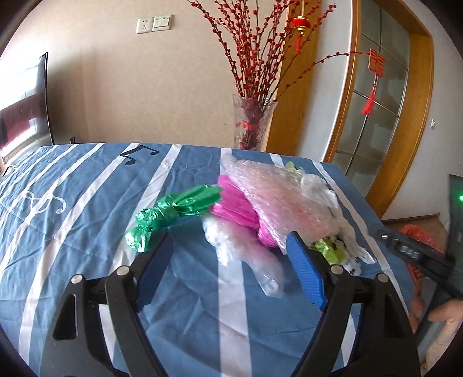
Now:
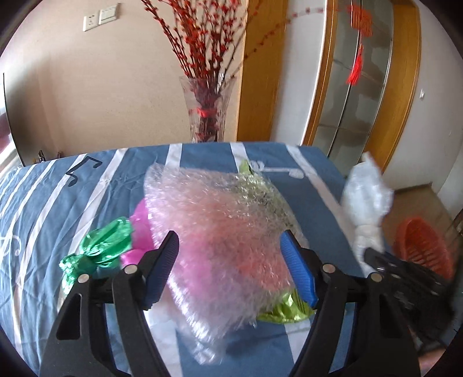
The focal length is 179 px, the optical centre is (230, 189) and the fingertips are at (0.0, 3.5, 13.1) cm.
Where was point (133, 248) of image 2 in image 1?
[223, 201]
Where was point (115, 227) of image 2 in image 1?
[200, 189]
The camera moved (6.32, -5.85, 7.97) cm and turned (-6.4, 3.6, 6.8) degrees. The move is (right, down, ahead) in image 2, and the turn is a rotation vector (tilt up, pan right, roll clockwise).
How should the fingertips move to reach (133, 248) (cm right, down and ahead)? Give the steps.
Same point in image 1: (223, 201)
Lens distortion: too large to triangulate
Estimated depth ~ 13.1 cm
Right of the camera ~ -8.3 cm
Down from the camera ~ 5.1 cm
Offset = (right, down, depth) - fingertips = (-8.3, 5.1, 13.1) - (0.0, 3.5, 13.1) = (-8.3, 1.6, 0.0) cm
Between the fingers? no
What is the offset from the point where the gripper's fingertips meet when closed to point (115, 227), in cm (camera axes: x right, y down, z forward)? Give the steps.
Same point in image 1: (200, 189)
Lens distortion: too large to triangulate
Estimated depth ~ 15.2 cm
Right of the camera ~ -11.8 cm
Down from the camera ~ 3.8 cm
Offset = (right, down, depth) - fingertips = (-11.8, 3.8, 15.2) - (0.0, 3.5, 13.1) = (-11.8, 0.3, 2.1) cm
Between the fingers? no
